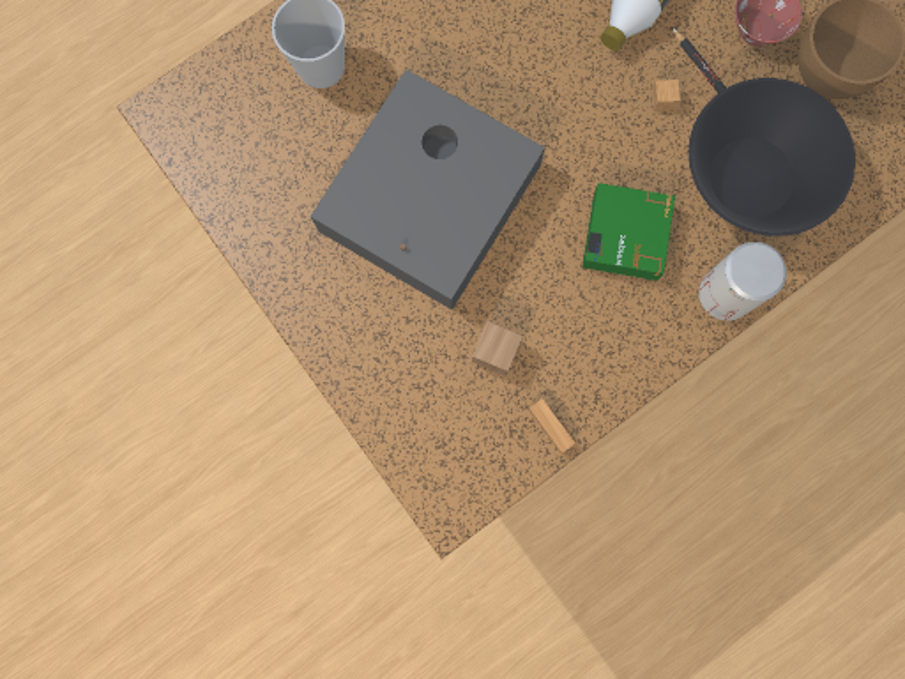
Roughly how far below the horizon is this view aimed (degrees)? 80 deg.
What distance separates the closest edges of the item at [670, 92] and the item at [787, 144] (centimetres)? 5cm.
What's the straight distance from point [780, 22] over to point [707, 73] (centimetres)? 12cm.
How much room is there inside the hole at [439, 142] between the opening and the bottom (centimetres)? 3cm.
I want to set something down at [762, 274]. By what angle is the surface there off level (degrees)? 0 deg.
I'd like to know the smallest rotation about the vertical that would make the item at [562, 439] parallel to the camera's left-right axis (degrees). 54 deg.
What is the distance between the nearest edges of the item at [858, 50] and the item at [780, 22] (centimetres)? 1cm.
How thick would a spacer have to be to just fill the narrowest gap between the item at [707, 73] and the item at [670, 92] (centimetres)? 4cm.
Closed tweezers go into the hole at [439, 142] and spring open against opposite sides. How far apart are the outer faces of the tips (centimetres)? 4cm.
